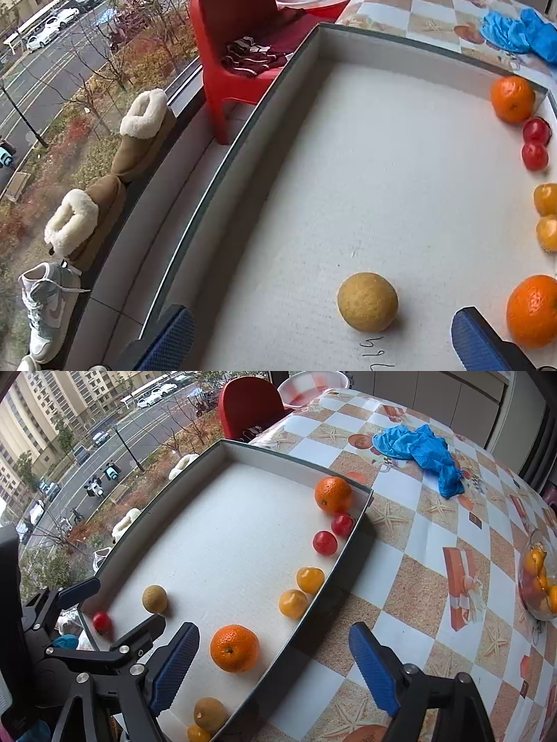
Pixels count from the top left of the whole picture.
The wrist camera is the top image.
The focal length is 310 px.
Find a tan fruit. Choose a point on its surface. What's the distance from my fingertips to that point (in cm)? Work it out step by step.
Where the fingertips would meet: pixel (320, 299), depth ≈ 13.1 cm
Tan fruit: pixel (367, 301), depth ≈ 12.1 cm
Forward = object depth − fingertip depth = 12.1 − 13.1 = -1.0 cm
Right of the fingertips ≈ 1.9 cm
Down from the fingertips ≈ -0.1 cm
Distance = √(forward² + right² + down²) = √((-1.0)² + 1.9² + (-0.1)²) = 2.1 cm
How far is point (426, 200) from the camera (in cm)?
17.5
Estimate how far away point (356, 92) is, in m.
0.223
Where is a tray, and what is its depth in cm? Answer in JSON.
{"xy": [238, 147], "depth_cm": 15.5}
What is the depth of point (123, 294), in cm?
68.7
